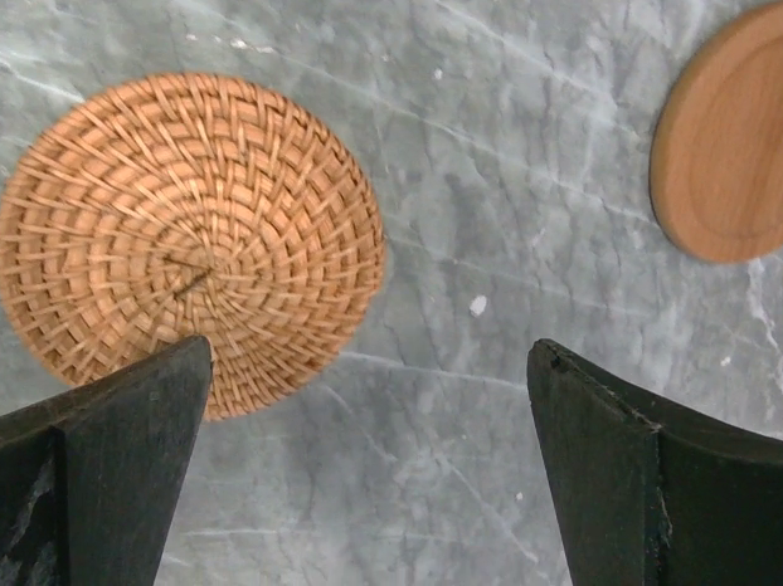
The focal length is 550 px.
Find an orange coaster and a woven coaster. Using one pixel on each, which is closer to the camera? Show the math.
Orange coaster: pixel (762, 127), depth ~ 18.4 cm
Woven coaster: pixel (191, 224), depth ~ 13.5 cm
Compare the depths: 13.5 < 18.4
Answer: woven coaster
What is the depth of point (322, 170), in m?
0.145
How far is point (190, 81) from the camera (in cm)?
12.8
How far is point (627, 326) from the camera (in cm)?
21.0
